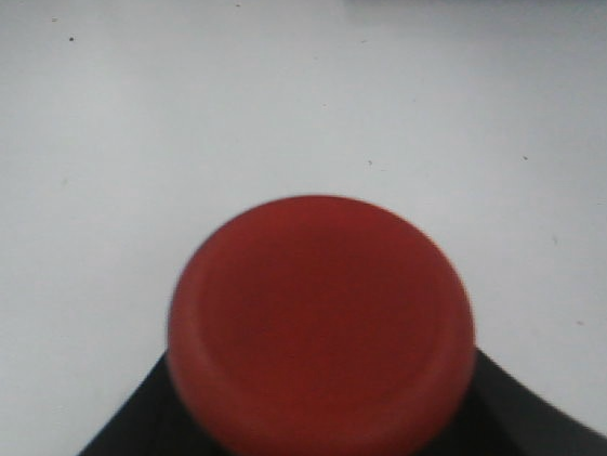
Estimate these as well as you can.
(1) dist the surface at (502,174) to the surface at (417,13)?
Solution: ~84 mm.
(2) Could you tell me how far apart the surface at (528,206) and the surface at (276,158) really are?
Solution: ~86 mm.
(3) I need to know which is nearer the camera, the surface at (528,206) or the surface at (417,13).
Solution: The surface at (528,206).
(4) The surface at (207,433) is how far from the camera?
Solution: ~73 mm.
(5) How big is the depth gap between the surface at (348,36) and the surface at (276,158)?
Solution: ~35 mm.
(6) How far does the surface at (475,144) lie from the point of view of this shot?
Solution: ~193 mm.
